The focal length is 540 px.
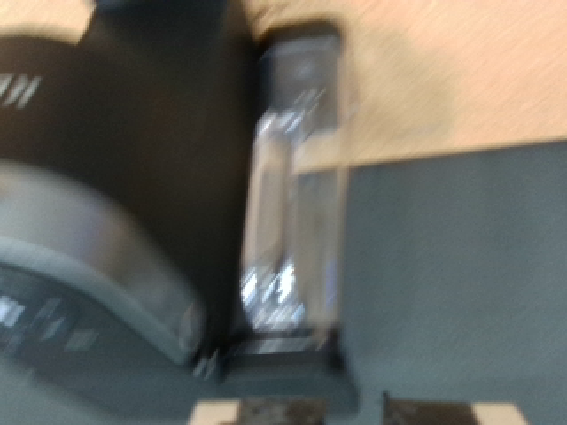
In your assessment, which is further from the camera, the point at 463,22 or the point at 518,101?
the point at 518,101

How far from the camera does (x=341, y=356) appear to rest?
0.33 m

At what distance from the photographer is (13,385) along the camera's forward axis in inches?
23.60

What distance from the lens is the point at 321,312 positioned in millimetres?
337

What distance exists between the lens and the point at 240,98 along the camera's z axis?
423mm

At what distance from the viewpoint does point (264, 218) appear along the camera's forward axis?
332 mm

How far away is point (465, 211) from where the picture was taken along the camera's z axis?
1.936 feet

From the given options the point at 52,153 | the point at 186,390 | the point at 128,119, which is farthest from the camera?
the point at 186,390

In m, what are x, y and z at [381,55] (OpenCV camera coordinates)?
(0.084, -0.147, 0.514)

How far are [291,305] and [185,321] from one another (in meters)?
0.06

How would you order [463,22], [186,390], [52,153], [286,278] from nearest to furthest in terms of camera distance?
[52,153], [286,278], [186,390], [463,22]

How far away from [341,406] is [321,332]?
0.271 feet

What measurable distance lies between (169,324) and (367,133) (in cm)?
38.7

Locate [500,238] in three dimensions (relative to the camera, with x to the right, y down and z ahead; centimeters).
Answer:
(21.6, 2.8, 56.7)

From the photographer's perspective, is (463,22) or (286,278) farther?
(463,22)

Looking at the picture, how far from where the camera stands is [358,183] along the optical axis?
0.64 m

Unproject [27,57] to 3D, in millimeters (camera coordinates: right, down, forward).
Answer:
(-121, -70, 248)

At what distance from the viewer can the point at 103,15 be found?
43.8 centimetres

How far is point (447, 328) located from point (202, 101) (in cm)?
32.6

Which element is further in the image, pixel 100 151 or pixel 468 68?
pixel 468 68

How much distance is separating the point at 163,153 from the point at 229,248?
0.10m

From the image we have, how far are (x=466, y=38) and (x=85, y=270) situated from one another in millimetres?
407

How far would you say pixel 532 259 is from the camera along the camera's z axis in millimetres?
548
